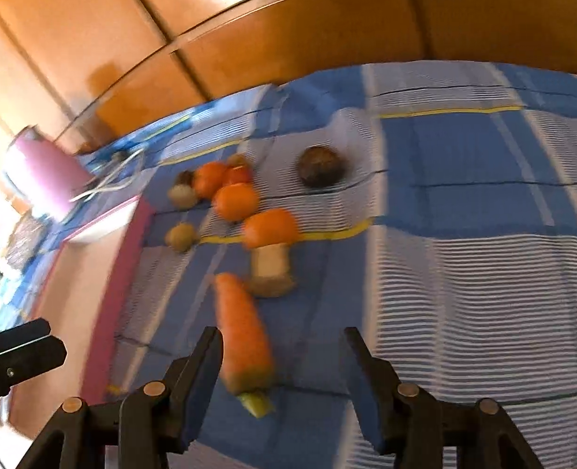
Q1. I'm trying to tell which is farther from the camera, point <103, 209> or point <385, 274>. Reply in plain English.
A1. Point <103, 209>, it's more distant.

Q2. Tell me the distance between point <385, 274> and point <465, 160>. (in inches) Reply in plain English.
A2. Around 5.1 in.

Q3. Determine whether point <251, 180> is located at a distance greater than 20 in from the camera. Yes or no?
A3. No.

